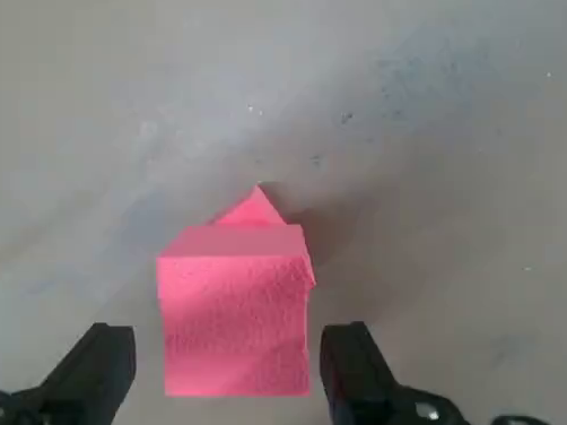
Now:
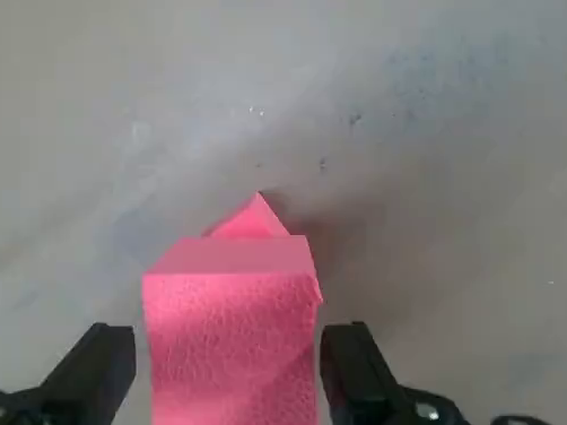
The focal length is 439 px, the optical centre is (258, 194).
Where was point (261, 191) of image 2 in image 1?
[260, 184]
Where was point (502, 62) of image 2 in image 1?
[483, 66]
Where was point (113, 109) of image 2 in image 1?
[122, 108]
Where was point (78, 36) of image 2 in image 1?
[89, 40]
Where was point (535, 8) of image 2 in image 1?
[514, 16]
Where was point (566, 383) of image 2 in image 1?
[540, 361]
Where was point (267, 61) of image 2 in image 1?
[265, 64]
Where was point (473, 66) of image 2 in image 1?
[457, 69]
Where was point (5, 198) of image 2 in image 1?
[20, 191]
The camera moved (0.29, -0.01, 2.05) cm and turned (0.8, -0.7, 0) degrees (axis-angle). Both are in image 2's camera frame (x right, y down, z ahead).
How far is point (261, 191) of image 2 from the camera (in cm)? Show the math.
Match in image 1: (260, 184)
Lens distortion: small
With the camera's turn undone = (260, 184) rotated by (-0.8, 0.7, 0) degrees = (265, 190)
Shift in x = 265 - 261 = 4 px, too small to triangulate
Depth: about 26.7 cm
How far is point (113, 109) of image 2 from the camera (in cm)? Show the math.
Match in image 1: (122, 108)
Lens distortion: small
With the camera's turn undone = (122, 108) rotated by (-0.8, 0.7, 0) degrees = (128, 115)
Shift in x = 128 - 113 = 15 px
Pixels from centre = 128 - 258 = -130 px
Depth = (focal length * move right - pixels from centre * move ahead) / shift = (439 * 0.29 - (-130) * 2.05) / 15 = (127.31 - (-266.5)) / 15 = 393.81 / 15 = 26.3 cm
